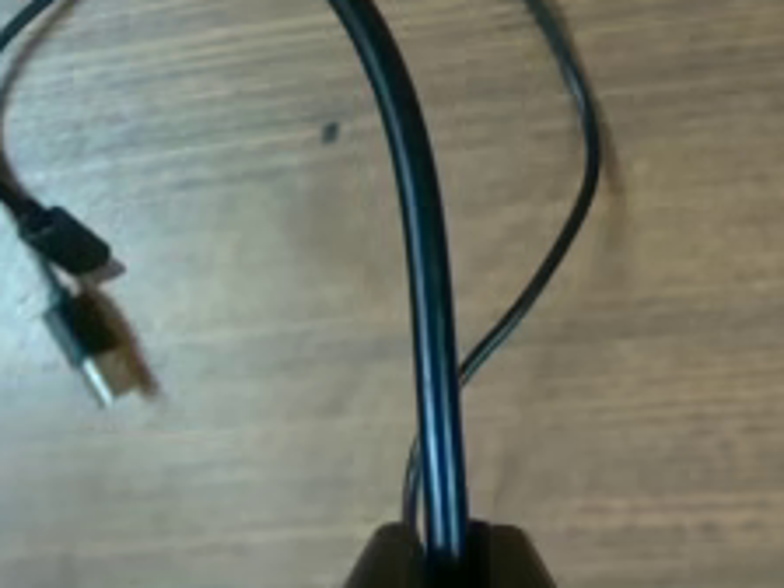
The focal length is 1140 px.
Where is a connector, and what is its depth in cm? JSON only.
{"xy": [89, 337], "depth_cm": 28.8}
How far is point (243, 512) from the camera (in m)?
0.280
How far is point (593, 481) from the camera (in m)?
0.267
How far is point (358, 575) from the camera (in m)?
0.081
